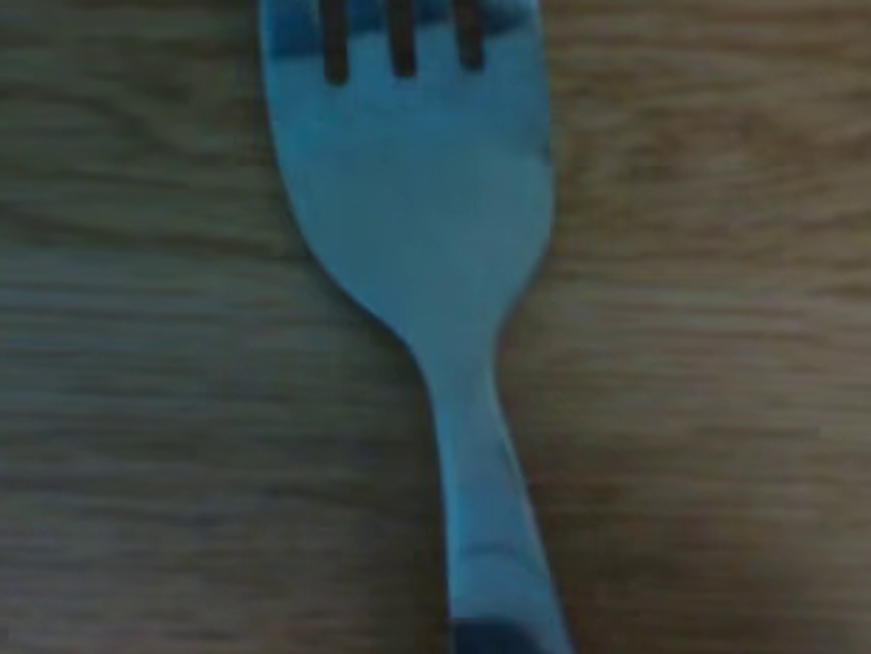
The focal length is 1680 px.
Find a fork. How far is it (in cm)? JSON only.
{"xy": [415, 179], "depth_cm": 16.4}
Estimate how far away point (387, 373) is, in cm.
16.1
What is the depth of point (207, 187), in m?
0.166
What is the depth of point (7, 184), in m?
0.165
